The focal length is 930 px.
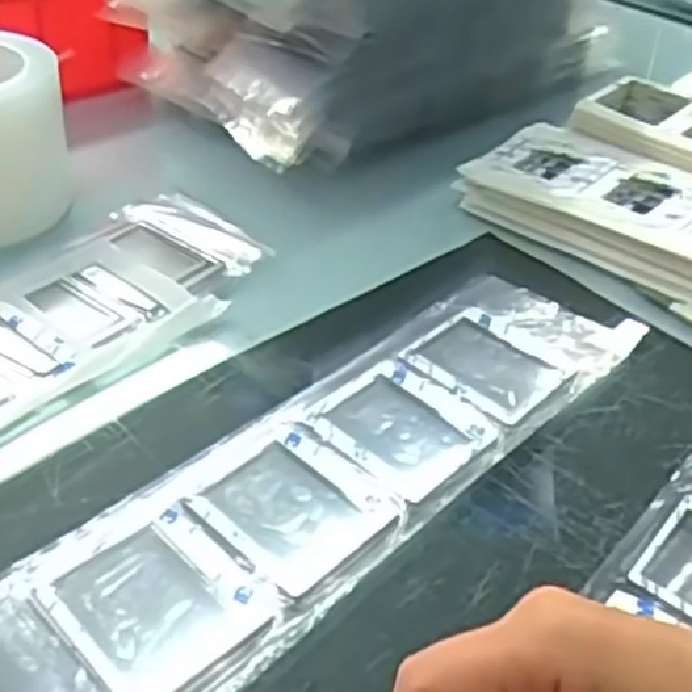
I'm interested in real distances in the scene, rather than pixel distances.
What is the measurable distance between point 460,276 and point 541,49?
272mm

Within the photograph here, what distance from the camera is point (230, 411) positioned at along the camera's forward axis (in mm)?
411

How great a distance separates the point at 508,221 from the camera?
548 millimetres

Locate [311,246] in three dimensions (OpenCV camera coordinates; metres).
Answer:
(-0.019, -0.057, 0.522)

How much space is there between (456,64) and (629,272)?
0.215 m

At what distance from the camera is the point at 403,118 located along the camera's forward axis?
2.019 ft

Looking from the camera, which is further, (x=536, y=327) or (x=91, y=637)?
(x=536, y=327)

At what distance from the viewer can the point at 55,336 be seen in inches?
17.20

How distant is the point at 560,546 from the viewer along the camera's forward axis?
367 millimetres

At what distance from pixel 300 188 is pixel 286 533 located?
9.93 inches

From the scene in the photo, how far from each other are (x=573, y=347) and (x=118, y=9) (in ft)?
1.250

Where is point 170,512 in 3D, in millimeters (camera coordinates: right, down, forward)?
(-68, 64, 361)

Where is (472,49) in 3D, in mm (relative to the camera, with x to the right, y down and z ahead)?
(88, -208, 639)

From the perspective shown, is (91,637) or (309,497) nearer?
(91,637)

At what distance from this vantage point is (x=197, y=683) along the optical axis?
0.309 m

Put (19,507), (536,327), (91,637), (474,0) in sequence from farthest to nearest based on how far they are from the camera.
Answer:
(474,0) > (536,327) > (19,507) > (91,637)

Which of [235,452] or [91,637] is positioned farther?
[235,452]

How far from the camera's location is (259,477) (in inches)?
14.95

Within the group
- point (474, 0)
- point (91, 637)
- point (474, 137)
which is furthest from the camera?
point (474, 137)

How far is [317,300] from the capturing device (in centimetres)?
49.1

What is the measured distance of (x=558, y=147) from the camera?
0.599 m

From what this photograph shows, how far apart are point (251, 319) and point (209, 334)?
0.080 feet
